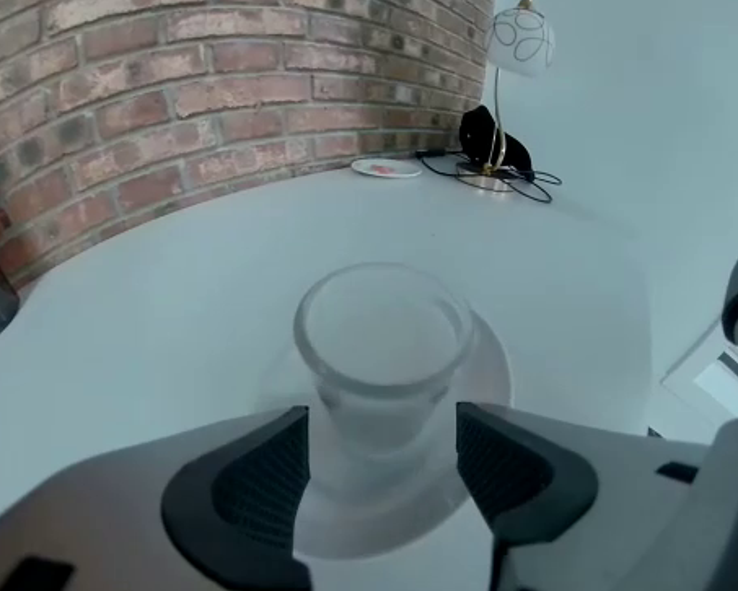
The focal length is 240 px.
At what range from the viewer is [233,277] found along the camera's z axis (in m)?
0.22

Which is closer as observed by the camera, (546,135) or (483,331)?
(483,331)

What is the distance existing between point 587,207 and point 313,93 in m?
0.67

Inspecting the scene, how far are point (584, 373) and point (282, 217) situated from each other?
0.37 meters

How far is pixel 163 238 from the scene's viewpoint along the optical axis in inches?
10.97

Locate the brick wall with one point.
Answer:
[194,57]

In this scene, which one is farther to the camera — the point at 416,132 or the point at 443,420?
the point at 416,132

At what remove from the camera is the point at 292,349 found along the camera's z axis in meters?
0.16

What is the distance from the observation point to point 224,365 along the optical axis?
0.493 ft

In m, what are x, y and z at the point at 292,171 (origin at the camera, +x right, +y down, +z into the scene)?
(-0.154, -0.244, 0.448)

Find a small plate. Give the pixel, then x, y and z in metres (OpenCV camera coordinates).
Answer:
(385, 168), at (0.032, -0.273, 0.489)

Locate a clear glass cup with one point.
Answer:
[382, 342]

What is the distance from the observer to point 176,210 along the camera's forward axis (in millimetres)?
345

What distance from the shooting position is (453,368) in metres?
0.14

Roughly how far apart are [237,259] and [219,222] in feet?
0.38

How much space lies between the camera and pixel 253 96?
322 millimetres

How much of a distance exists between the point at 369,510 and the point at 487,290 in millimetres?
193

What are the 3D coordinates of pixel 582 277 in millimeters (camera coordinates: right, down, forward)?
(255, -21, 233)

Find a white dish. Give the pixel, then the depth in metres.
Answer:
(500, 367), 0.150 metres

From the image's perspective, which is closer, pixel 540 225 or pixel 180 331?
pixel 180 331

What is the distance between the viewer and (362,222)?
1.002 feet
